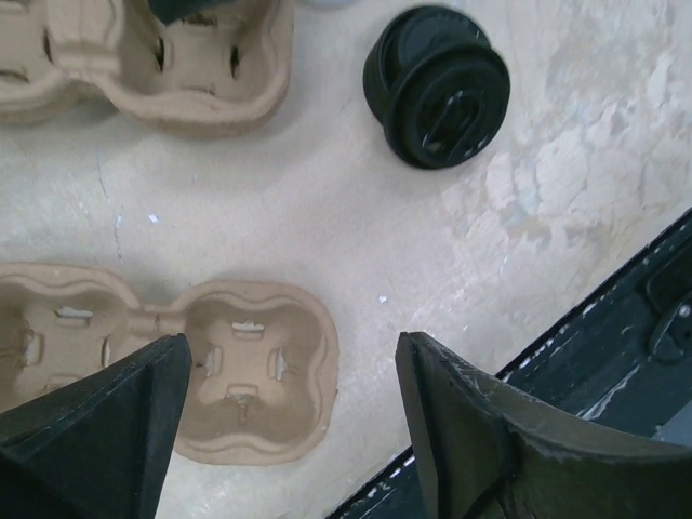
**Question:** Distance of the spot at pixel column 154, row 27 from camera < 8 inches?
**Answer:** No

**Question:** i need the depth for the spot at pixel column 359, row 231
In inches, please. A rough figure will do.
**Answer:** 13 inches

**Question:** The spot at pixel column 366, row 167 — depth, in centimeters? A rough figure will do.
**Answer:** 34 centimeters

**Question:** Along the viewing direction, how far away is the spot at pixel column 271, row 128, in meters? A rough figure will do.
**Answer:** 0.32 meters

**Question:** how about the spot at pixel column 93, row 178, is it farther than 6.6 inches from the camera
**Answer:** Yes

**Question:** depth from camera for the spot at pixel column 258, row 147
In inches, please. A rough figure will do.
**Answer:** 12 inches

